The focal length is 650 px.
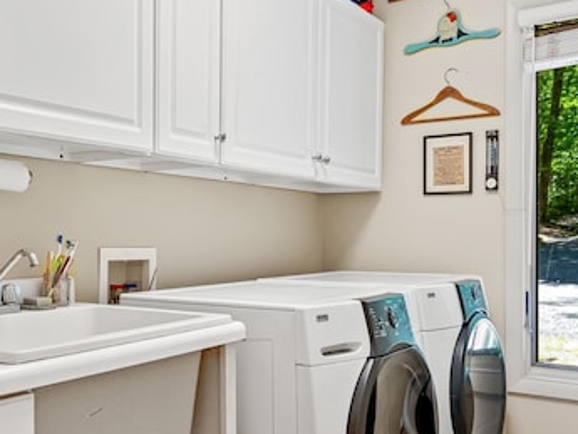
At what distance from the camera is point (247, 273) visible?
2735mm

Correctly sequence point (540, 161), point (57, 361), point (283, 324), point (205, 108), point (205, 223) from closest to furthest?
point (57, 361) < point (283, 324) < point (205, 108) < point (205, 223) < point (540, 161)

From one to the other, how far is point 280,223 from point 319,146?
542 millimetres

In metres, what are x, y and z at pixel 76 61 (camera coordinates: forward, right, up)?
(1.53, -0.51, 0.37)

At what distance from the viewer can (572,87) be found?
9.46 feet

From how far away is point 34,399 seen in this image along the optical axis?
107 centimetres

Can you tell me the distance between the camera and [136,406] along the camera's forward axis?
132cm

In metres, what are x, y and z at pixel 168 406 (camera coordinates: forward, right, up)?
(1.41, -0.27, -0.42)

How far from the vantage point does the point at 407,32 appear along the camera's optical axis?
3.11 m

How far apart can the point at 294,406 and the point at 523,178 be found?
1725mm

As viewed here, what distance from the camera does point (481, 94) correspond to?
2.96 meters

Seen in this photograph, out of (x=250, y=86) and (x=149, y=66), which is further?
(x=250, y=86)

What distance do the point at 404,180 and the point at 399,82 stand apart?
0.45 meters

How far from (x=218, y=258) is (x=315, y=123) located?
650 mm

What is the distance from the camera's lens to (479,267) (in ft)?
9.66

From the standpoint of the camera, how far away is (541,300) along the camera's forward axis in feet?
9.62

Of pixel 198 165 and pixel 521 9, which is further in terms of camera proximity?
pixel 521 9

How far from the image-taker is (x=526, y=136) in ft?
9.50

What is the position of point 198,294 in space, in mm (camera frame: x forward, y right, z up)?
(1976, -280, -238)

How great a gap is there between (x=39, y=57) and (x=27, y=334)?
0.67 metres

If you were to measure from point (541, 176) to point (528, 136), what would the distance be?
19cm

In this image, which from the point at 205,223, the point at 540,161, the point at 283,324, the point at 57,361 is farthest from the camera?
the point at 540,161

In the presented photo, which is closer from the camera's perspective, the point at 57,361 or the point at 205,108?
the point at 57,361
